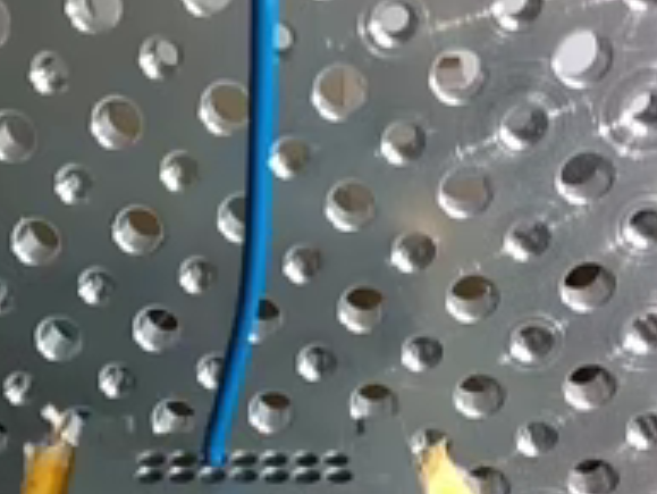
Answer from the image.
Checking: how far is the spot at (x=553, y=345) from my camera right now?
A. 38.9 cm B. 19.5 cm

B

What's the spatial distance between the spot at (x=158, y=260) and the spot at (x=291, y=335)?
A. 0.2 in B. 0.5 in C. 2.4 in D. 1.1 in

D

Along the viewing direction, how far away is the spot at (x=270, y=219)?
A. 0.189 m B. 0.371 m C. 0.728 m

A

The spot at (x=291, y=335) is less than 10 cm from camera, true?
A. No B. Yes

A

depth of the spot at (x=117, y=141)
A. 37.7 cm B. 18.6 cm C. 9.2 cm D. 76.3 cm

B

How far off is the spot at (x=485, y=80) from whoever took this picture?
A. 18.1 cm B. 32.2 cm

A

